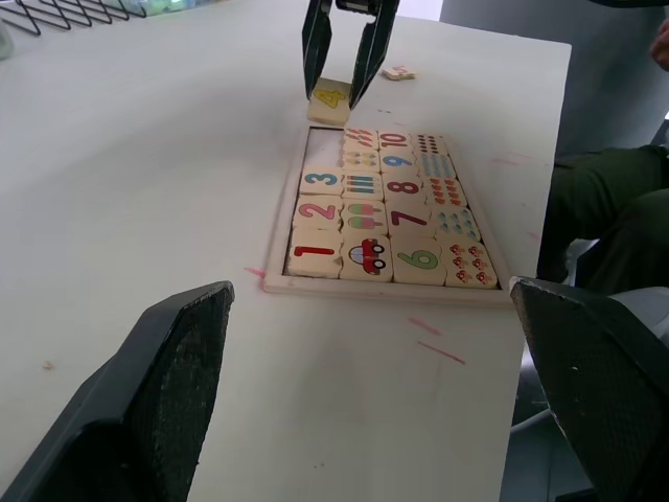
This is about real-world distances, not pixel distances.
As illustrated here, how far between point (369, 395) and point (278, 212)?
0.128 meters

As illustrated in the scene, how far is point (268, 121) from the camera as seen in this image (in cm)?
35.1

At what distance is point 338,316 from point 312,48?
0.604ft

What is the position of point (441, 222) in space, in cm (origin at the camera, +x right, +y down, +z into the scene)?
(6.5, -1.7, 25.2)

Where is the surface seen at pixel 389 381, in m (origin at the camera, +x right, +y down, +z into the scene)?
(0.022, 0.053, 0.168)

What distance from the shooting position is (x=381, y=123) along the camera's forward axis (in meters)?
0.372

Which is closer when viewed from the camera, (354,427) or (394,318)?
(354,427)

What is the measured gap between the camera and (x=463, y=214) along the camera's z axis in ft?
0.853

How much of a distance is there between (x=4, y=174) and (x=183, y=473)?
0.906ft

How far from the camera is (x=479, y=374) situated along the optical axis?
0.174 m

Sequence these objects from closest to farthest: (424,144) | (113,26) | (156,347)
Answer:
(156,347) → (424,144) → (113,26)

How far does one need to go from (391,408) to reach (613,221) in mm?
870

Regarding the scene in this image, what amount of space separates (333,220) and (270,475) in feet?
0.471

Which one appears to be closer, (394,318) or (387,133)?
(394,318)

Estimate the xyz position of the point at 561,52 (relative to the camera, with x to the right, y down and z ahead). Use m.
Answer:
(0.390, -0.340, 0.699)

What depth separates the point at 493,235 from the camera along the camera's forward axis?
252 mm

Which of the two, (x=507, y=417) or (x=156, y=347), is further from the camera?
(x=507, y=417)

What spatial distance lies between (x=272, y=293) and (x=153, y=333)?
132 millimetres

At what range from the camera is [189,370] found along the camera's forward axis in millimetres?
73

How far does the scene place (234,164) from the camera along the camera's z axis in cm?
29.1

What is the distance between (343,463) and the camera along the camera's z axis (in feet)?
0.463

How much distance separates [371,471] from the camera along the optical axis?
5.52 inches

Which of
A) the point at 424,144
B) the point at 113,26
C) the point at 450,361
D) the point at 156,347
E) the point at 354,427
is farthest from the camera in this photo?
the point at 113,26
